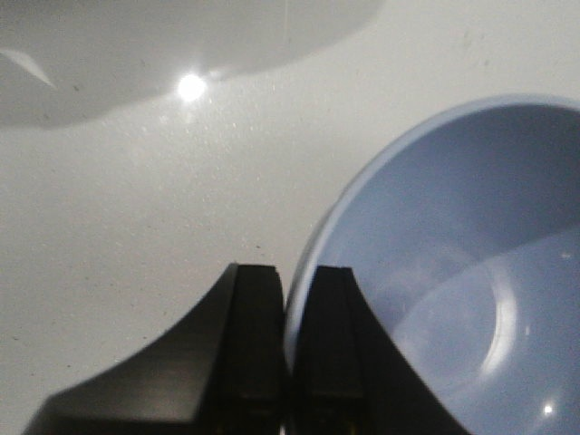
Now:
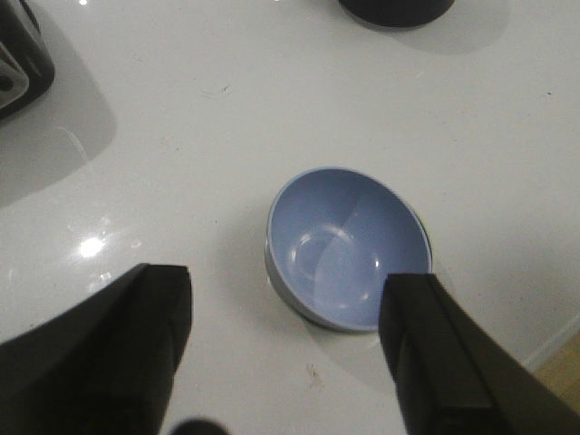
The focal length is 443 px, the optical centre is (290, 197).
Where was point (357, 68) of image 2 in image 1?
out of view
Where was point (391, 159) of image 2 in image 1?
out of view
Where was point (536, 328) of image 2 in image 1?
out of view
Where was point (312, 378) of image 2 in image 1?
out of view
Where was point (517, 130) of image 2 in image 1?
out of view
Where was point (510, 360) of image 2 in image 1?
on the gripper
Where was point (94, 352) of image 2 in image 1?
on the gripper
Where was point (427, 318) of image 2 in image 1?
on the gripper
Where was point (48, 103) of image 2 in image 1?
out of view
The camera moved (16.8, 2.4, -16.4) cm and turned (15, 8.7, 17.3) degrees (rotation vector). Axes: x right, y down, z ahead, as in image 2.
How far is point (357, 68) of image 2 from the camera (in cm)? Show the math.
In image 1: out of view, so can't triangulate
Estimated depth ≈ 51.2 cm
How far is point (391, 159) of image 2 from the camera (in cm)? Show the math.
In image 1: out of view, so can't triangulate
Estimated depth ≈ 45.9 cm
